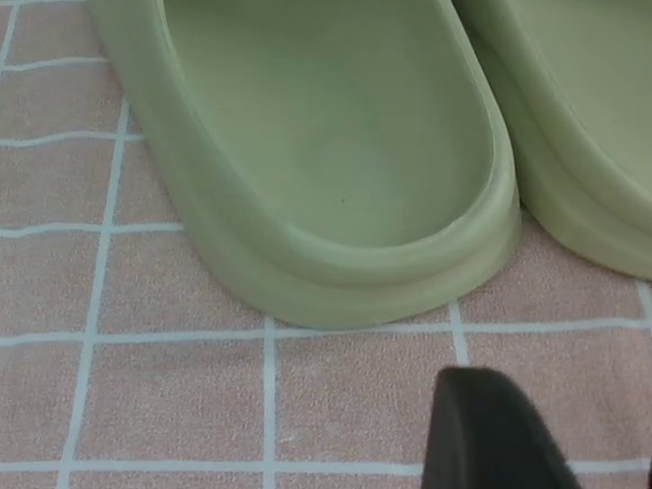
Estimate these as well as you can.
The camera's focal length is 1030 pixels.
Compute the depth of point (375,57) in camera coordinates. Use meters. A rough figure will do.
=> around 0.31 meters
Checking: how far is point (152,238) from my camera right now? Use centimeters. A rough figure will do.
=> around 30 centimeters
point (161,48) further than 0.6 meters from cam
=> no
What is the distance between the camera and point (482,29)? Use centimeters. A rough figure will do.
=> around 30 centimeters
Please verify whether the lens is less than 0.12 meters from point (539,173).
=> no
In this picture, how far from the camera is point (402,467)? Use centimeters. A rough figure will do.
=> around 25 centimeters
